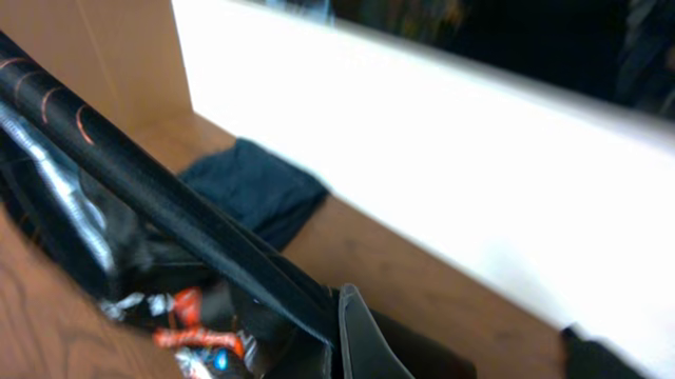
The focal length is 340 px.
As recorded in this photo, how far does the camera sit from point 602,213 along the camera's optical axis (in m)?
0.486

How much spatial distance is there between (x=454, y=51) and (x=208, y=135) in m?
0.730

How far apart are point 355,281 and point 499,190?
1.028 feet

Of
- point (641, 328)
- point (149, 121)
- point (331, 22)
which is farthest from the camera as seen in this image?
point (149, 121)

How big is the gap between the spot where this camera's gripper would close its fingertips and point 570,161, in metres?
0.518

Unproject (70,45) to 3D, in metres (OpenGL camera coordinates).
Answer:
(-0.618, 0.333, -0.792)

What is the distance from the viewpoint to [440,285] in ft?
2.230

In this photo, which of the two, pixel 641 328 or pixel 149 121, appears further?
pixel 149 121

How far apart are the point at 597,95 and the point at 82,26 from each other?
103.8cm

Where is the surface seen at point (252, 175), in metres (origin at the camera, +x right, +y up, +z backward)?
(-0.187, 0.029, -0.786)

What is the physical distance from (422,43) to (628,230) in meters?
0.422

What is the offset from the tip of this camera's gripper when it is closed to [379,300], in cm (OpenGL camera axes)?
(8.5, -17.8, -55.1)

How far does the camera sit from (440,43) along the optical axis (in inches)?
22.68

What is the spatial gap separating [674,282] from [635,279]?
4.0cm

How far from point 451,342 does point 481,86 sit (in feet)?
1.415

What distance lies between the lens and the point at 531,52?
0.499 m

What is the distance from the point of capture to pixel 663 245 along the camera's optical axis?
458mm

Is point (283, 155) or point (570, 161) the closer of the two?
point (570, 161)

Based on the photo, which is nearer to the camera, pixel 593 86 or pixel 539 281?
pixel 593 86

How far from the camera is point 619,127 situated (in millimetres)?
448

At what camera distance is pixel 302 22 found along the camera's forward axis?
671mm

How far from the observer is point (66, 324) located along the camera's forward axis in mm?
567

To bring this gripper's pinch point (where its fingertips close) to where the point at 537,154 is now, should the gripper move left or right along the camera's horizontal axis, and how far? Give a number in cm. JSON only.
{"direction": "right", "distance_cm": 30.3}

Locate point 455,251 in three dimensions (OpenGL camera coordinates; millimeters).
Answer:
(246, -129, -695)

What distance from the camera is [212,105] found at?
101.7 cm

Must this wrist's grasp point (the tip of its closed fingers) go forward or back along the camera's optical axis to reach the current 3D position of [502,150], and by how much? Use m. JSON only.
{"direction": "forward", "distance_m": 0.441}

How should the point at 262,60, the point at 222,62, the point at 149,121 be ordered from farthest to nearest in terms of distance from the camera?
1. the point at 149,121
2. the point at 222,62
3. the point at 262,60
